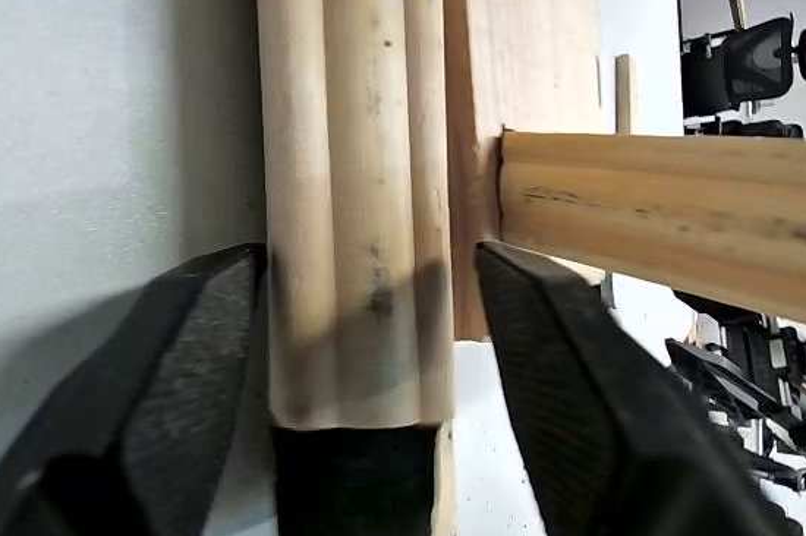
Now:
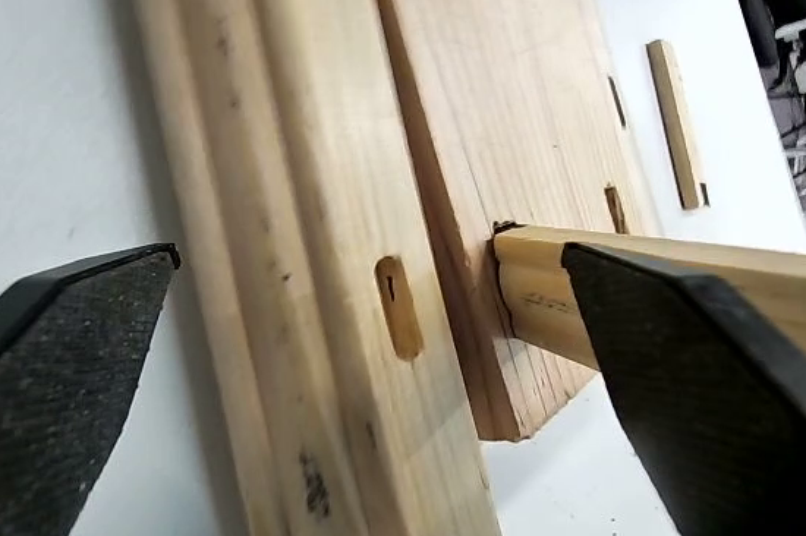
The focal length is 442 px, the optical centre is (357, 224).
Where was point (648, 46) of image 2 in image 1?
[617, 59]
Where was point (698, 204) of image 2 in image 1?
hidden
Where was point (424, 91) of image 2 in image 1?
out of view
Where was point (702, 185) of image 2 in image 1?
hidden
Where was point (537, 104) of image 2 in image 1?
[548, 38]
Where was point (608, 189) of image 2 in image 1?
hidden
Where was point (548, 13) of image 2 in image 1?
out of view
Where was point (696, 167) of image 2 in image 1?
hidden
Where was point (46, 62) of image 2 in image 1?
out of view
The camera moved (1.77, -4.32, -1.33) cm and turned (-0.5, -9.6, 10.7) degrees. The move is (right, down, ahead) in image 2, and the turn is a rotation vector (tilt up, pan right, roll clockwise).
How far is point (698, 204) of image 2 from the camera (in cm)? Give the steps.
In image 1: hidden, so can't triangulate
Depth ≈ 32.4 cm
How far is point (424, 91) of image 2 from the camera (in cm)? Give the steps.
In image 1: out of view, so can't triangulate
Depth ≈ 13.6 cm
